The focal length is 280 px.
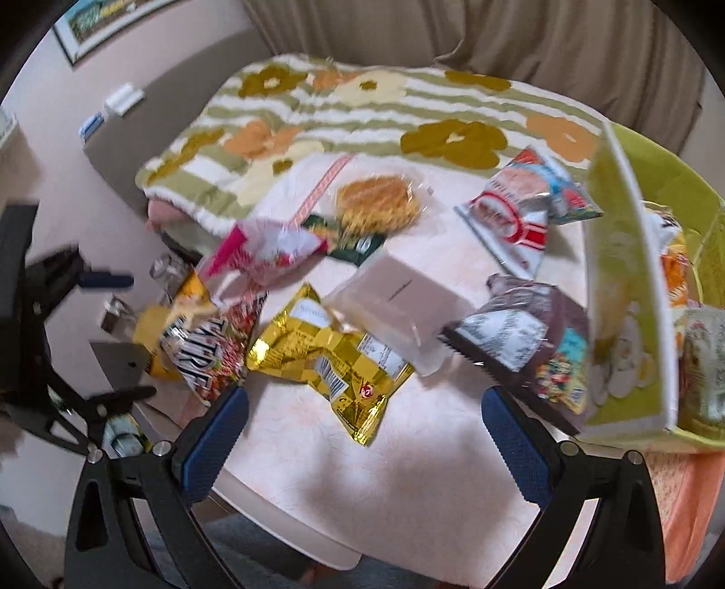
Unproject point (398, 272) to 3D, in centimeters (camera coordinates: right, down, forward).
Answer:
(2.9, -3.1, 22.7)

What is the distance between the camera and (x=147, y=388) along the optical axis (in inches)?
5.76

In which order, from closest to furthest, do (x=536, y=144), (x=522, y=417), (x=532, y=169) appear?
(x=522, y=417), (x=532, y=169), (x=536, y=144)

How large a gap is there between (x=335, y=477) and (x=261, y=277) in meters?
0.194

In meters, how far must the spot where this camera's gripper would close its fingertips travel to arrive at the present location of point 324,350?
0.069

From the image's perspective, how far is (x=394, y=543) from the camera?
0.527 ft

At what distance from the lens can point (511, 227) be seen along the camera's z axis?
20.6 cm

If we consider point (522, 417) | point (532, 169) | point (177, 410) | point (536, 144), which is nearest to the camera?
point (522, 417)

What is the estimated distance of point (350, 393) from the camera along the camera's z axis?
188mm

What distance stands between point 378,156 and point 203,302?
541 mm

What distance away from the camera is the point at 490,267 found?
0.242 meters

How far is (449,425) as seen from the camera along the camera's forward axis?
0.195 m

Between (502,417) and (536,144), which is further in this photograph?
(536,144)

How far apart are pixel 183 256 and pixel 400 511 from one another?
52.28 inches

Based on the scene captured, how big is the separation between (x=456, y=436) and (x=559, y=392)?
9.2 cm

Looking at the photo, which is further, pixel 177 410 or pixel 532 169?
pixel 177 410

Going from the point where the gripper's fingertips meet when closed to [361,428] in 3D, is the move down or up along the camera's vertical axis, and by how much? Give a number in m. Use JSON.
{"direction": "down", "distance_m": 0.050}

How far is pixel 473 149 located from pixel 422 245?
50.8 cm

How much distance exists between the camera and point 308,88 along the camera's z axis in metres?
0.851

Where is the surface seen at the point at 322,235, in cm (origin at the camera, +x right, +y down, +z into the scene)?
(-4.3, -7.8, 28.0)

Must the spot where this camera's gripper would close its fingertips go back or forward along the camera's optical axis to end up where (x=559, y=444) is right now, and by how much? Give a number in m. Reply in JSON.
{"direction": "back", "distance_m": 0.067}

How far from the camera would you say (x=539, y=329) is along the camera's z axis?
0.430 feet

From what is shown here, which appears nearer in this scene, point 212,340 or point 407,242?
point 212,340

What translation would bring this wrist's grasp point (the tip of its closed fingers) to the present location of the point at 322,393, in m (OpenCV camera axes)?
(-0.034, 0.032, 0.088)

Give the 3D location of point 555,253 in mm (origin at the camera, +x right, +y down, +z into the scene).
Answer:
(199, -58, 233)

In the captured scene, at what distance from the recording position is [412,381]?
0.215m

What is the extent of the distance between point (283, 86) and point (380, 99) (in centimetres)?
44.9
